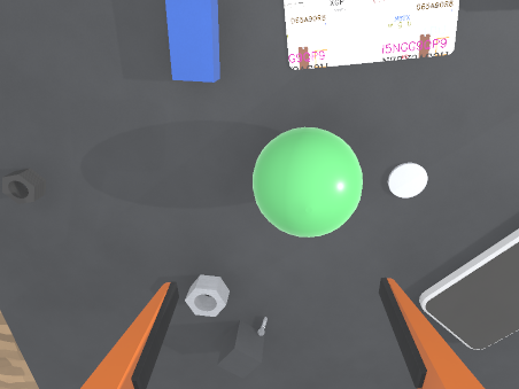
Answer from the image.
<question>The gripper must shift which way to line up with the block at (x=193, y=34), left or right?</question>
<answer>left</answer>
<question>Break down the path from the hand to the bolt into its three gripper-frame parts.</question>
<answer>left 0.6 in, down 5.3 in, forward 3.6 in</answer>
<question>How far does the hand have to reach forward to get level with the coin?</question>
<answer>3.5 in</answer>
